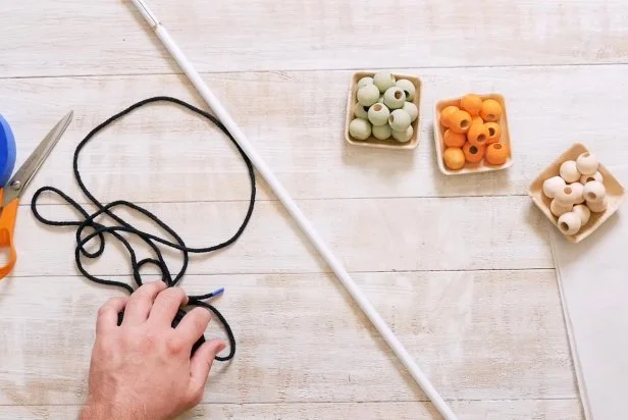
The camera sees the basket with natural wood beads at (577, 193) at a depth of 1125 mm.
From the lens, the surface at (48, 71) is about 1214 mm away.
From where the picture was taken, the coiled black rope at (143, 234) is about 1159 mm away.
